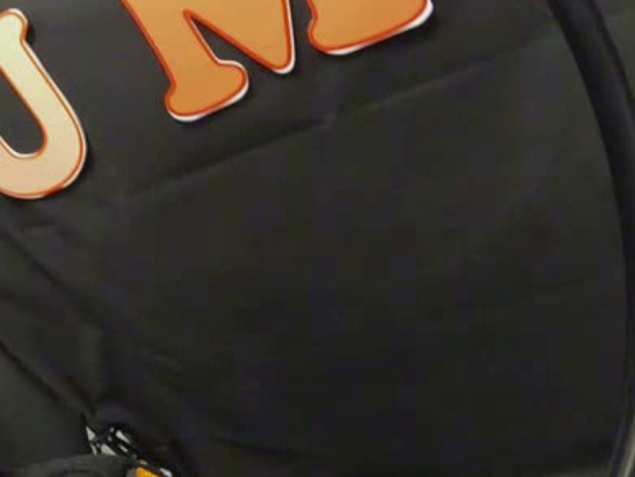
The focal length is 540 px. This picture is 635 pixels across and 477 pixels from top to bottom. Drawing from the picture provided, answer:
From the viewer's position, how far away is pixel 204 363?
3.008ft

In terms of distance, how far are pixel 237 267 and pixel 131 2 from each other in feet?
1.493

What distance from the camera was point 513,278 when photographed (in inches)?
28.26

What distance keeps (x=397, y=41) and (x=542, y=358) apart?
1.928 feet

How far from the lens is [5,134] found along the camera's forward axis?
27.89 inches

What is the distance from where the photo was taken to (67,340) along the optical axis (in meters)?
0.970

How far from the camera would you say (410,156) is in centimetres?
64.4

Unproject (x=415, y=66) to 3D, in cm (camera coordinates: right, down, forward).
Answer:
(13.1, -22.2, 58.4)

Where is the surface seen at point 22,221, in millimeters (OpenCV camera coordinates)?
(-519, -34, 809)

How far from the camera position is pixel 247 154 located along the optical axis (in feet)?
2.207

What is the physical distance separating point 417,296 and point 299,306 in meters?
0.183

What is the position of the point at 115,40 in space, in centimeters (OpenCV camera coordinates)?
(-25.0, -30.4, 60.7)

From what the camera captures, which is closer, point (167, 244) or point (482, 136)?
point (482, 136)

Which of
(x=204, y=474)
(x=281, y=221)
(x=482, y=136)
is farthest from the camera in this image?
(x=204, y=474)

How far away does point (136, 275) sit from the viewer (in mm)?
820

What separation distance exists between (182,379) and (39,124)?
0.609 metres

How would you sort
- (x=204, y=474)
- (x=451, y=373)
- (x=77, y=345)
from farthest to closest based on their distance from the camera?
1. (x=204, y=474)
2. (x=77, y=345)
3. (x=451, y=373)

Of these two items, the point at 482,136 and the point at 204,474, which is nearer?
the point at 482,136

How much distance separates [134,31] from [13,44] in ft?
0.682

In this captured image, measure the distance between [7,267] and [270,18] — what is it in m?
0.736

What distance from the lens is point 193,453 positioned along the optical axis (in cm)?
112.1

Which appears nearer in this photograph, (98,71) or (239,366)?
(98,71)

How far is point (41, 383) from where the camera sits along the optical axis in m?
1.020
